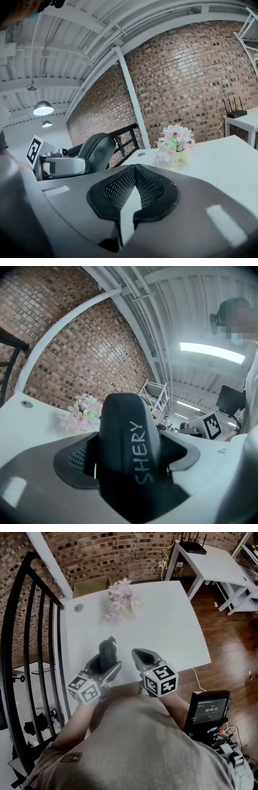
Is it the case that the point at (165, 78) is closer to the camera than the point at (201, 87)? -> No
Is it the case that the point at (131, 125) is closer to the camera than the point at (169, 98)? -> No
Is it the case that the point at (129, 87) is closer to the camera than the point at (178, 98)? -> No
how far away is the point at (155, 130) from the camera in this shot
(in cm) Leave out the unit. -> 121.3
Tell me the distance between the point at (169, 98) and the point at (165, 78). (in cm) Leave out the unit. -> 31.2
